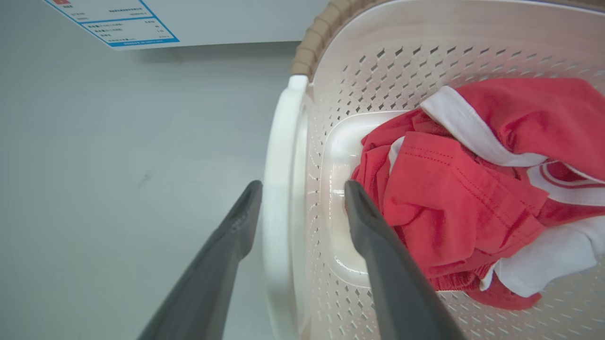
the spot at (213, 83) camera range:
0.274 m
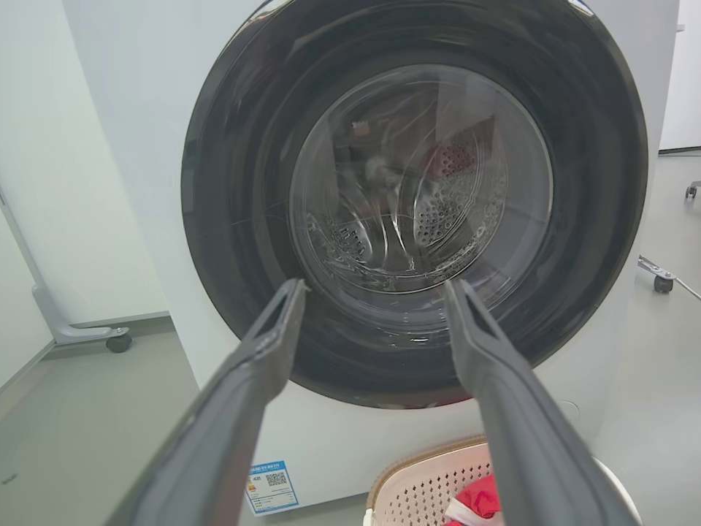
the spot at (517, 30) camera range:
0.307 m
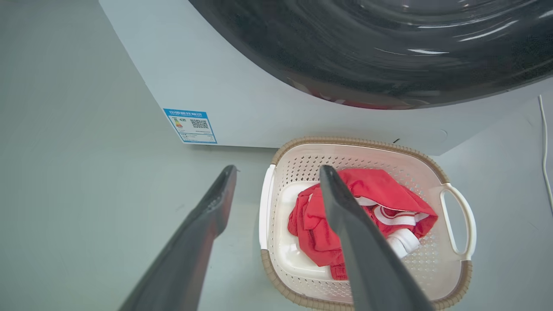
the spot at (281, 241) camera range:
0.391 m
